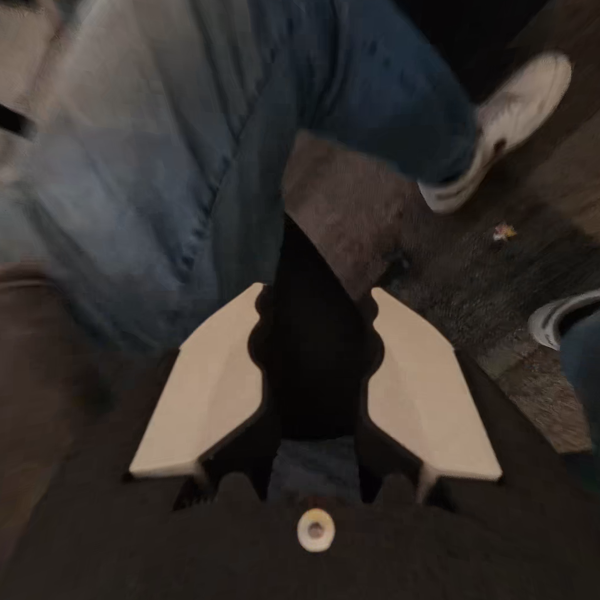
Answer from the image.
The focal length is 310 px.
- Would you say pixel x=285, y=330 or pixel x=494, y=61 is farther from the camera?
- Pixel x=494, y=61.
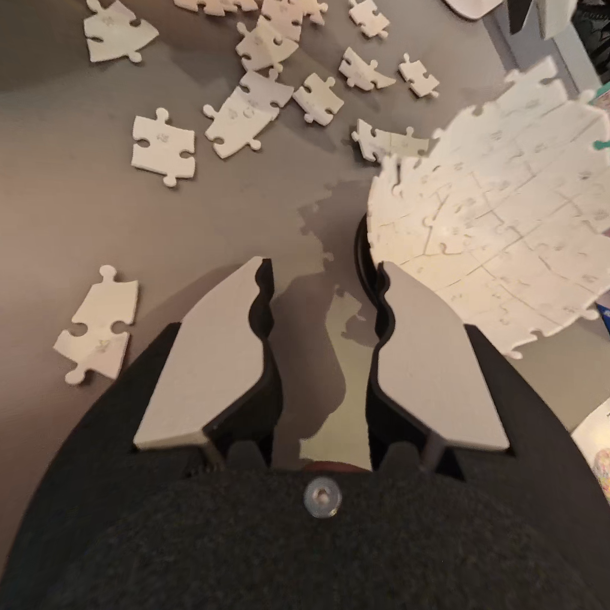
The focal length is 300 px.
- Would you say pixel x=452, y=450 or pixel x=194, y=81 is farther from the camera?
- Pixel x=194, y=81.
